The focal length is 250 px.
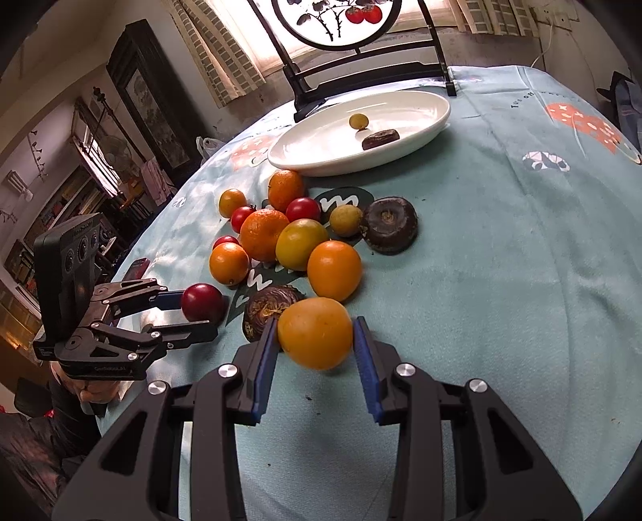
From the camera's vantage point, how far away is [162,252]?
35.9cm

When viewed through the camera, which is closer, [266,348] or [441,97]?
[266,348]

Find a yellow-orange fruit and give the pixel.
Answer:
(314, 332)

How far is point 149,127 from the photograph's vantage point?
1353mm

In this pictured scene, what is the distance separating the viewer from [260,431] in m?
0.12

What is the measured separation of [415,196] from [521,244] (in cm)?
9.9

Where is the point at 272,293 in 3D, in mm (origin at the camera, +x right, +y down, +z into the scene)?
(-30, 21, 161)

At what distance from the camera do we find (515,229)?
0.434 feet

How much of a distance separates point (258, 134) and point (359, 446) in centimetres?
63.1

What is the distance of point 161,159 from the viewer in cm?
161.7

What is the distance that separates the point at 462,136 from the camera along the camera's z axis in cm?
22.6

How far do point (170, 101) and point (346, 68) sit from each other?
115.8cm

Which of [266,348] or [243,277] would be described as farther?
[243,277]

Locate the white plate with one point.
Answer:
(425, 120)

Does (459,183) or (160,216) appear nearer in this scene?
(459,183)

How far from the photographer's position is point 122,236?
115.12 inches

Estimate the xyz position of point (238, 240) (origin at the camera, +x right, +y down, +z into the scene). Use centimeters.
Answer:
(-9.2, -2.5, 27.4)

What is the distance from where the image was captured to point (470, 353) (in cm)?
10.3

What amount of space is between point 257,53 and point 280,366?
1458mm
